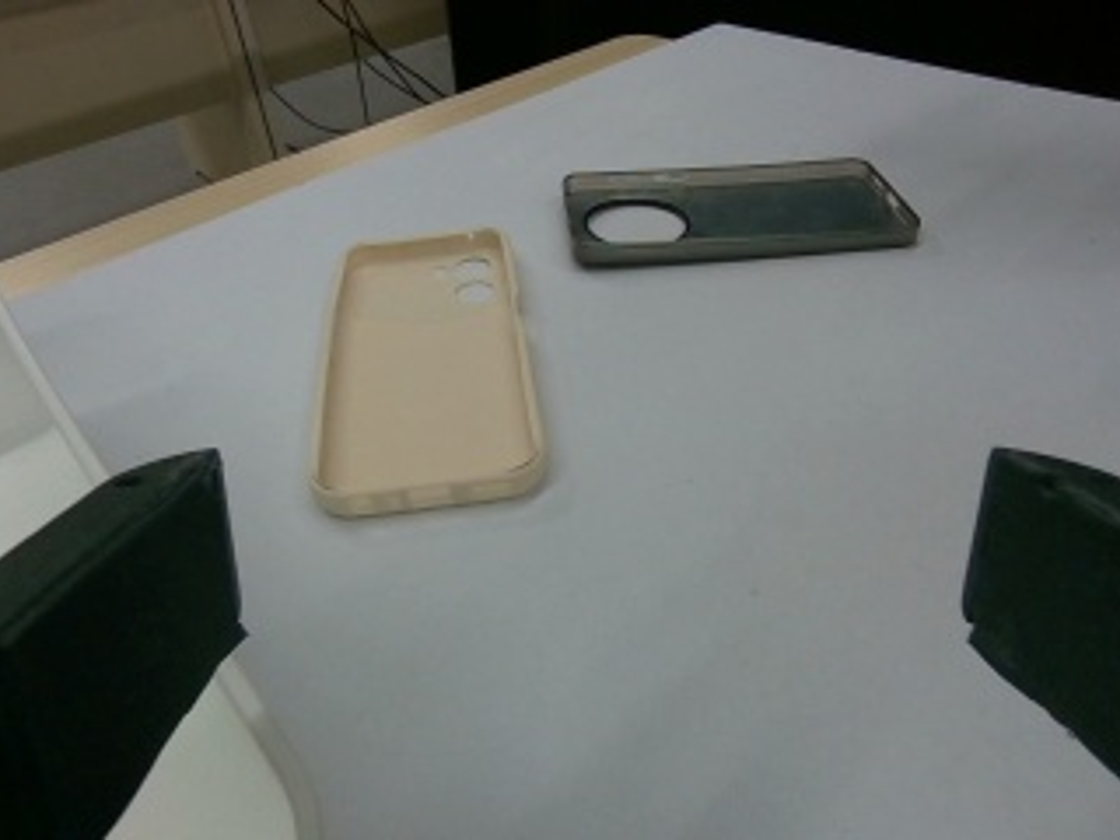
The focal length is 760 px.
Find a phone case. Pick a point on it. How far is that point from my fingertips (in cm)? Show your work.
Where the fingertips would meet: at (602, 471), depth ≈ 11.4 cm
Phone case: at (428, 435), depth ≈ 28.1 cm
Forward = object depth - fingertip depth = 28.1 - 11.4 = 16.7 cm
Right of the fingertips ≈ -5.0 cm
Down from the fingertips ≈ -0.2 cm
Total distance = √(forward² + right² + down²) = √(16.7² + (-5.0)² + (-0.2)²) = 17.4 cm
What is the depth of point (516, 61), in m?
1.523
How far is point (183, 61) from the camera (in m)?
1.508
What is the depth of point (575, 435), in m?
0.278
